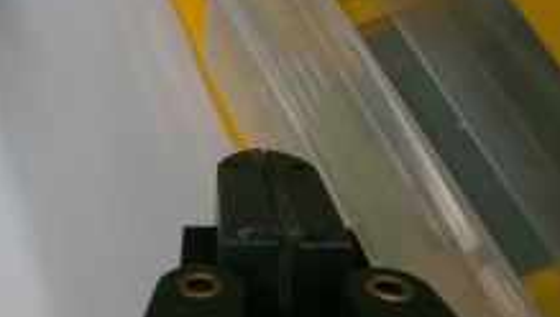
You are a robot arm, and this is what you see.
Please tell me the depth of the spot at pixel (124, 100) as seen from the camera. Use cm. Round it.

Approx. 30 centimeters

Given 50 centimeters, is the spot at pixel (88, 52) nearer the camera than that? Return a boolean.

True

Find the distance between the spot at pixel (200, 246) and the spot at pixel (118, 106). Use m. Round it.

Approx. 0.23 meters

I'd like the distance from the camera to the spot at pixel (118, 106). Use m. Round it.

Approx. 0.30 meters

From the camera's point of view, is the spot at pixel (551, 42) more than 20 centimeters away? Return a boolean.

False

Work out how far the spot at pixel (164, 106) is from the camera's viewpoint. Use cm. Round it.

Approx. 30 centimeters

